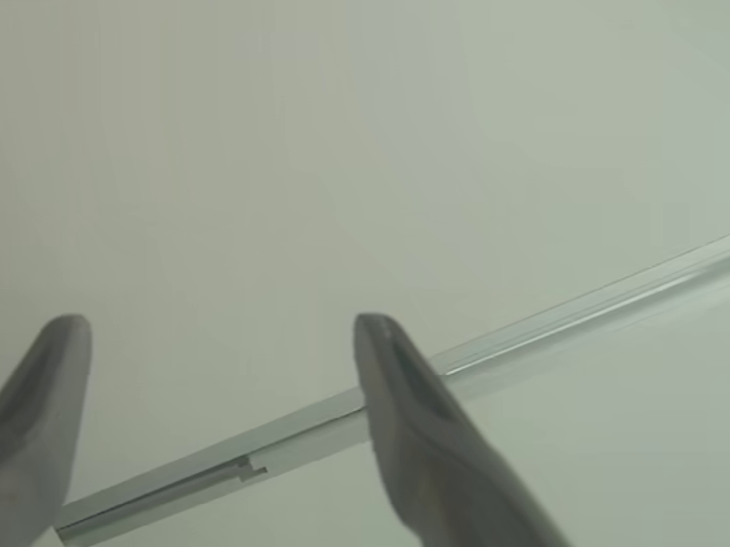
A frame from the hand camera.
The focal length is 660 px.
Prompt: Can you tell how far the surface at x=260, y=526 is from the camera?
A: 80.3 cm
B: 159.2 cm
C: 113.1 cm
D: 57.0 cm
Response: A

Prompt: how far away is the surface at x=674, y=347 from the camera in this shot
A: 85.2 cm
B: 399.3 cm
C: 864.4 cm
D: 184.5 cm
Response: A

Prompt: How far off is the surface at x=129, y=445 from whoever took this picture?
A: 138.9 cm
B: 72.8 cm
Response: B

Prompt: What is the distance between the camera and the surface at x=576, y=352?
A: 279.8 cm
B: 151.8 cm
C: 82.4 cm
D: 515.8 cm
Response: C

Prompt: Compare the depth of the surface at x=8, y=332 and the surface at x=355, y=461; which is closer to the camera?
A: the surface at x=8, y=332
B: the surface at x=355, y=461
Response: A

